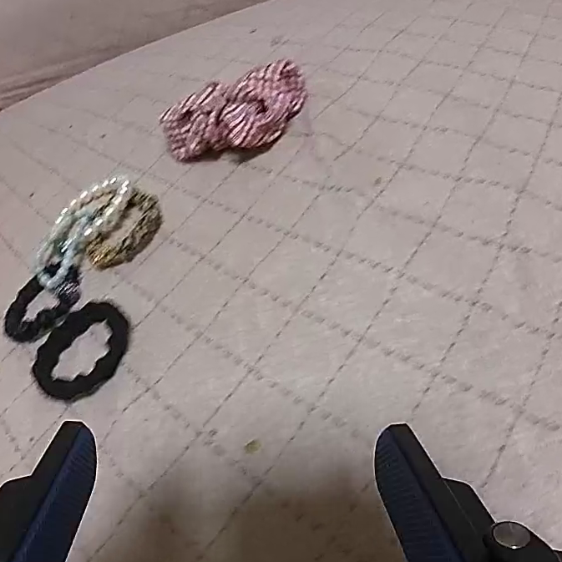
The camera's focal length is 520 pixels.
<question>The small checked scrunchie at (250, 113) — real length? No need to be exact. Use a full sentence.</question>
<answer>End to end, the small checked scrunchie at (250, 113) spans about 95mm.</answer>
<question>Estimate depth: the small checked scrunchie at (250, 113). No need to be exact. Use a full sentence.</question>
<answer>The small checked scrunchie at (250, 113) is at a depth of 289mm.</answer>
